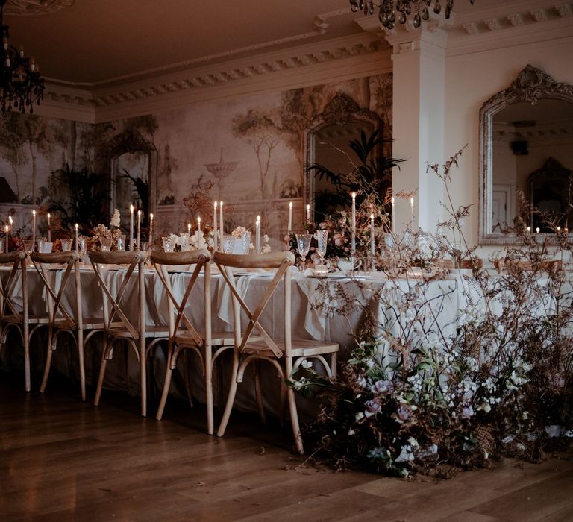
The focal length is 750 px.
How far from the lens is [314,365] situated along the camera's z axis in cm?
398

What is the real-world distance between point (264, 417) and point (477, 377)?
4.10ft

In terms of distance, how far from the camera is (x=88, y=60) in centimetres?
1045

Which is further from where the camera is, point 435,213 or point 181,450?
point 435,213

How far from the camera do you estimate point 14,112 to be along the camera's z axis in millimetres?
11492

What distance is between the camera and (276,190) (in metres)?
9.84

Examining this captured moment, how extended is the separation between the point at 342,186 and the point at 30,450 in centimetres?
615

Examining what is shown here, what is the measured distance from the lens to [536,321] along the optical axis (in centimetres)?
371

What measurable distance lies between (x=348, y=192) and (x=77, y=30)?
3.80 m

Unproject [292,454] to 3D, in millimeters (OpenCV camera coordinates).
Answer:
(26, 906, 3520)

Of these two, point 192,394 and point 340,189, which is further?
point 340,189

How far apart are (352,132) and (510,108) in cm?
200

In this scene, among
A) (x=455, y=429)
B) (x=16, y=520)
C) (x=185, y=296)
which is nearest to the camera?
(x=16, y=520)

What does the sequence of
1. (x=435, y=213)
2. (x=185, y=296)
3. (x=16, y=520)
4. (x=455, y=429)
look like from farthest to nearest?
(x=435, y=213)
(x=185, y=296)
(x=455, y=429)
(x=16, y=520)

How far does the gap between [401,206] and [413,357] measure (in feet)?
15.6

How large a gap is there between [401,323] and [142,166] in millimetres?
8873

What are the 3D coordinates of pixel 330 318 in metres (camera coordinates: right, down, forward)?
(0.22, 0.30, 3.87)

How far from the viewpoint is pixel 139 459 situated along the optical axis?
3398mm

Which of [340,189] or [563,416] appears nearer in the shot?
[563,416]

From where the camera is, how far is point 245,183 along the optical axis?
10203 millimetres

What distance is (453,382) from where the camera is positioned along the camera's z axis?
332cm

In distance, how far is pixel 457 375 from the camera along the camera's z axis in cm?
335

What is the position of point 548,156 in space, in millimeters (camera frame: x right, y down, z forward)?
(2645, -1057, 7586)
